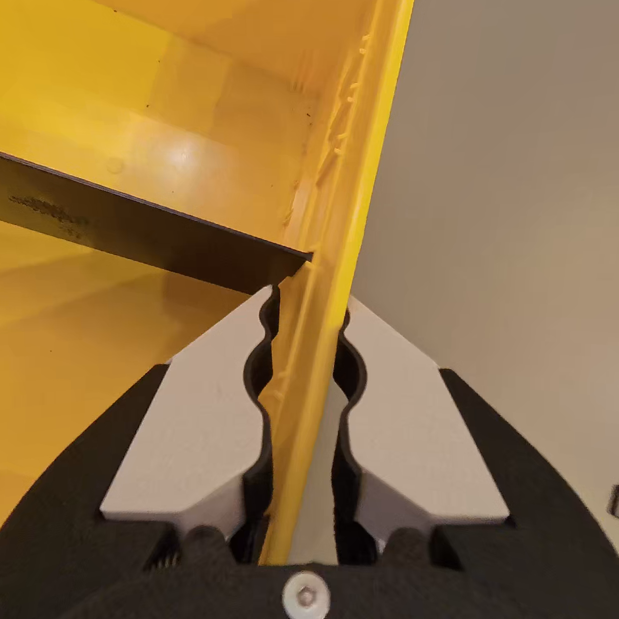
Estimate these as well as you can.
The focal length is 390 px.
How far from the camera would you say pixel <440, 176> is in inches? about 10.0 inches
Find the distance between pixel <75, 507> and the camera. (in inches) about 2.4 inches
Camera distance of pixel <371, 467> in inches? about 2.7 inches
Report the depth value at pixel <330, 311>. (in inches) about 4.5 inches
